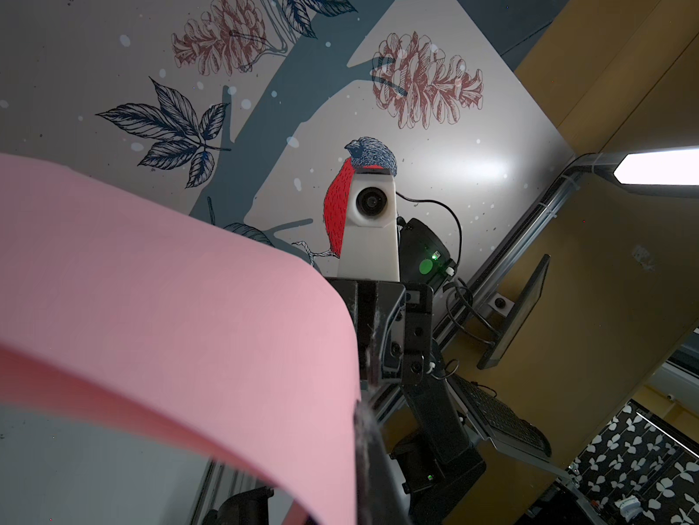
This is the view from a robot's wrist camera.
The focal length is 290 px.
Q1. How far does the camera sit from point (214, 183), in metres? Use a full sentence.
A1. The depth of point (214, 183) is 0.578 m.

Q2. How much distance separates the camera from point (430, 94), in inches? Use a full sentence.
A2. Relative to the camera, point (430, 94) sits at a depth of 23.2 in.

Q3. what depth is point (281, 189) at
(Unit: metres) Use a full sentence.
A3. In camera coordinates, point (281, 189) has a depth of 0.599 m.

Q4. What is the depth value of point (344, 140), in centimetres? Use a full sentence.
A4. Along the camera's viewing axis, point (344, 140) is 59.1 cm out.

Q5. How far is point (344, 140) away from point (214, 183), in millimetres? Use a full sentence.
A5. The actual distance between point (344, 140) and point (214, 183) is close to 270 mm.

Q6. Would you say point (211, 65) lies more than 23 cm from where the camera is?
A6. Yes.

